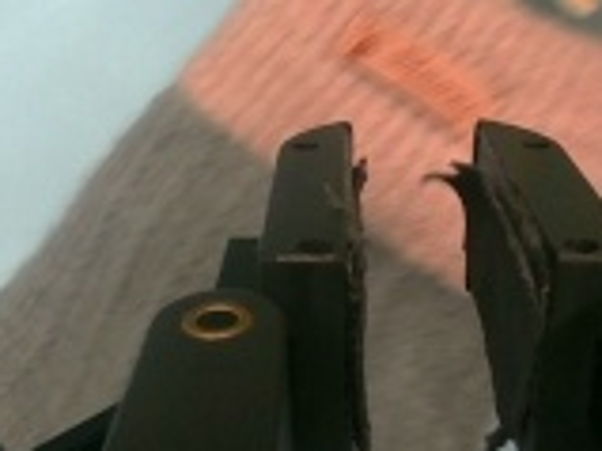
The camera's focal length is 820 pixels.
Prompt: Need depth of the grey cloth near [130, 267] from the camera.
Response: 18.5 centimetres

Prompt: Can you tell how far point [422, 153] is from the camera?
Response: 17.4 centimetres

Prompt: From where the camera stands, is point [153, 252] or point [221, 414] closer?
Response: point [221, 414]

